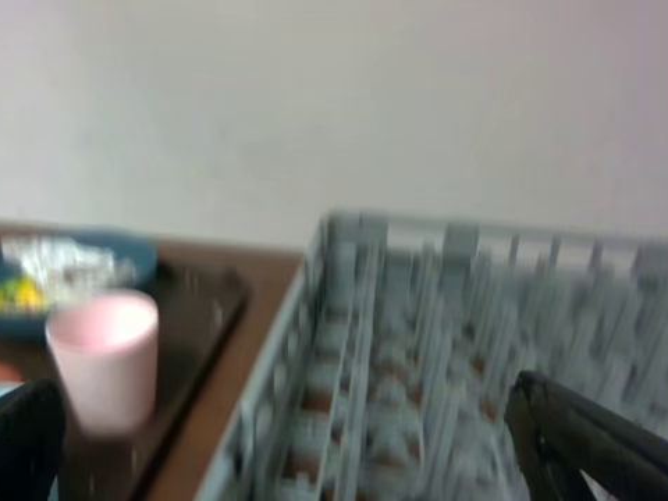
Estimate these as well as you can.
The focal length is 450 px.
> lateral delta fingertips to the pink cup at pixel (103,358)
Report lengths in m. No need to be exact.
left 0.11 m
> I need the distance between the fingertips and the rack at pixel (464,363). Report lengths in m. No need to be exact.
0.34 m
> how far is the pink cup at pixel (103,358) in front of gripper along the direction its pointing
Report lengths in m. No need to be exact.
0.16 m
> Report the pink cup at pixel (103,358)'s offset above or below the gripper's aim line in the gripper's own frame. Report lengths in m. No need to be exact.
down 0.12 m
